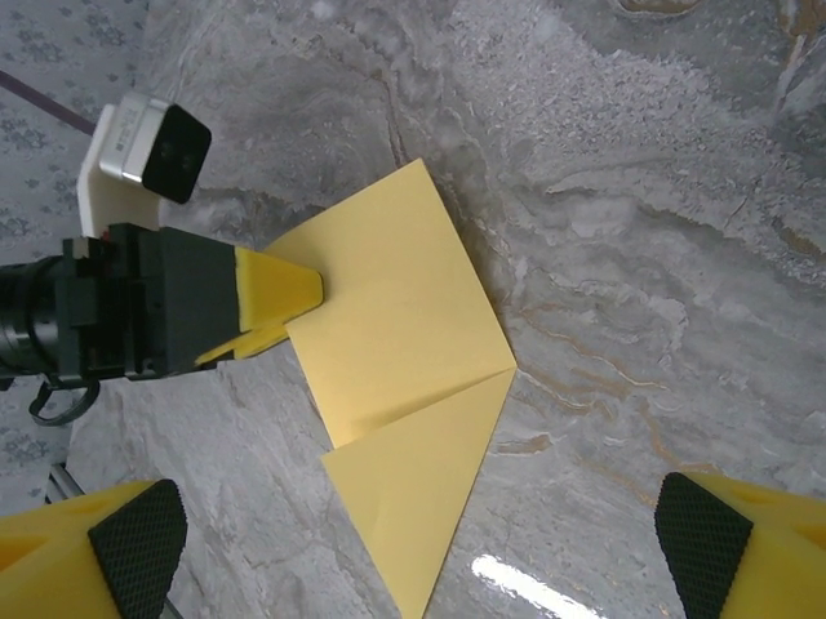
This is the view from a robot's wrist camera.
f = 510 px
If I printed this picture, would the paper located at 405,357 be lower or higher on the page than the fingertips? higher
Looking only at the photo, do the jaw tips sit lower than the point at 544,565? no
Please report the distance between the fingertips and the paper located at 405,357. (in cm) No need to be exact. about 14 cm
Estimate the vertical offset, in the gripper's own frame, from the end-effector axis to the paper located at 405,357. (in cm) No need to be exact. 5 cm down
